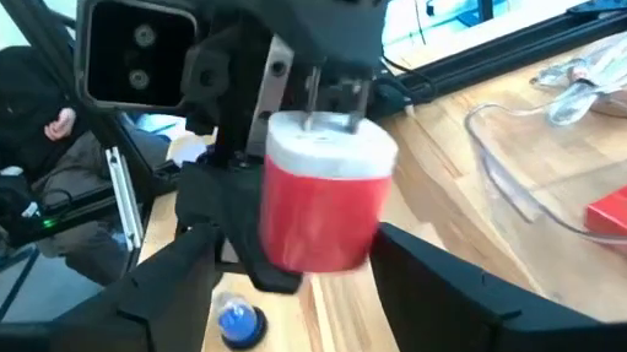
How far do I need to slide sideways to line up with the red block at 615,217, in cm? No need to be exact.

Right: 26 cm

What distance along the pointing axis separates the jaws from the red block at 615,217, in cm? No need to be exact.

About 17 cm

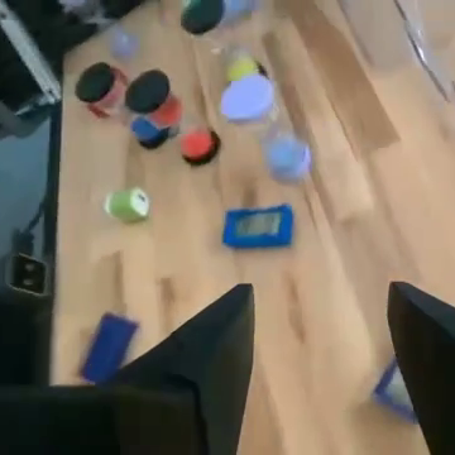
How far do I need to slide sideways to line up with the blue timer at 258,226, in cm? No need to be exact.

Left: 4 cm

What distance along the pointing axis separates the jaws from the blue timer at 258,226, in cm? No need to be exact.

About 25 cm

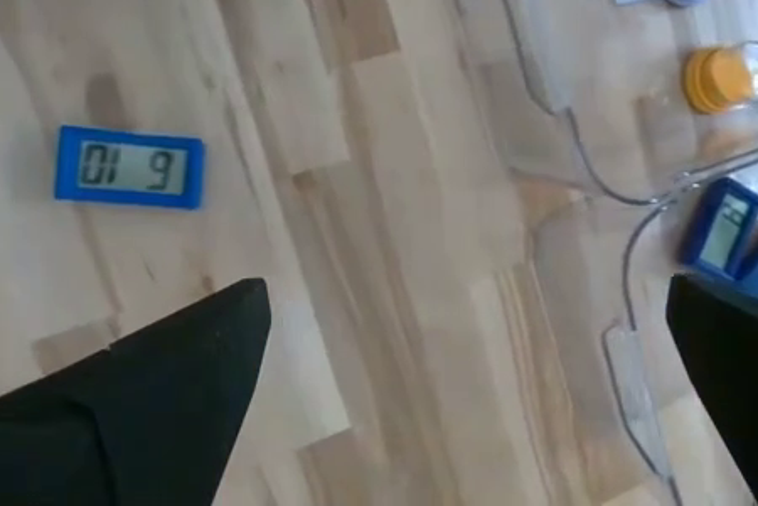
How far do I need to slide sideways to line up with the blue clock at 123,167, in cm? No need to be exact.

Left: 16 cm

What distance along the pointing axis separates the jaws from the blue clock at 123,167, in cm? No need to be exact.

About 15 cm

